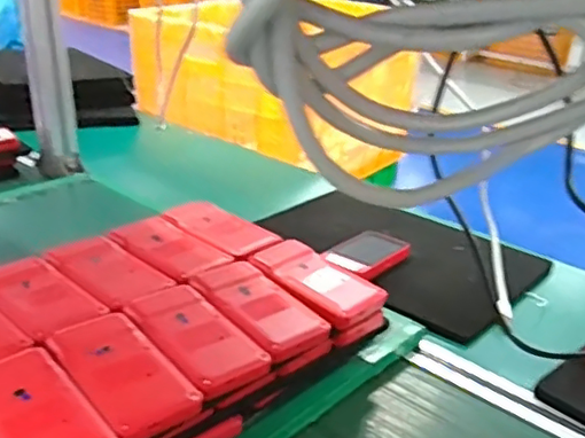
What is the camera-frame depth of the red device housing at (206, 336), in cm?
50.3
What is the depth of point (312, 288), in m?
0.58
